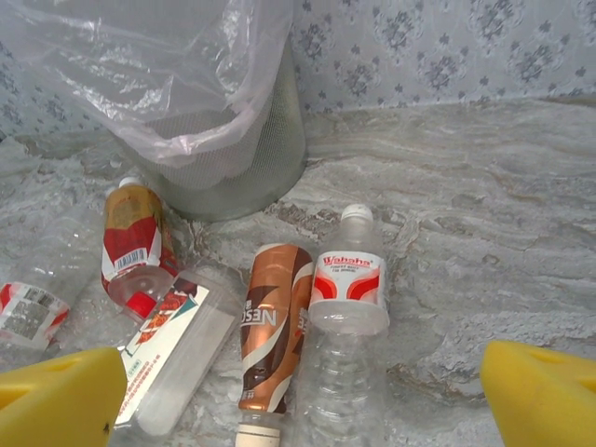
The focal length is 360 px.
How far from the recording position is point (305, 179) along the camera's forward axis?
0.472m

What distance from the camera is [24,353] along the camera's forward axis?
384 mm

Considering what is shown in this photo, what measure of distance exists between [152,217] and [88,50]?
0.740 feet

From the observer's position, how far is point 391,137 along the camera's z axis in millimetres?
491

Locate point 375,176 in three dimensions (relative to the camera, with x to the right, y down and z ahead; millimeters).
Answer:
(94, -58, 448)

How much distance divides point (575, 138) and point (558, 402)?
46.8cm

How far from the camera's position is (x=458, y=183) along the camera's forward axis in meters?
0.413

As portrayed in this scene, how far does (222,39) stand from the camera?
25.6cm

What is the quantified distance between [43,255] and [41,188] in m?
0.179

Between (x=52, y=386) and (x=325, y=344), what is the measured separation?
275mm

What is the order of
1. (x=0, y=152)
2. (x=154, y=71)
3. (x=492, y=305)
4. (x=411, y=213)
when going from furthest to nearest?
(x=0, y=152)
(x=411, y=213)
(x=492, y=305)
(x=154, y=71)

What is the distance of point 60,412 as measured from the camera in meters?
0.070

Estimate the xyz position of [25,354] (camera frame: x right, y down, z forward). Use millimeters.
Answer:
(-291, 139, 383)

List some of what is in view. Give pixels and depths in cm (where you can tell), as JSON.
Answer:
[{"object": "round grey mesh bin", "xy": [253, 172]}, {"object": "marbled grey worktop", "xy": [521, 186], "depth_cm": 39.1}]

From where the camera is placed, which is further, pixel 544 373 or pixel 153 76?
pixel 153 76

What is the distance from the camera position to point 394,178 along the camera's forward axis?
1.443 ft

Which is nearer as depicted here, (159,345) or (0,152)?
(159,345)

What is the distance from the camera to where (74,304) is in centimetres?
41.5
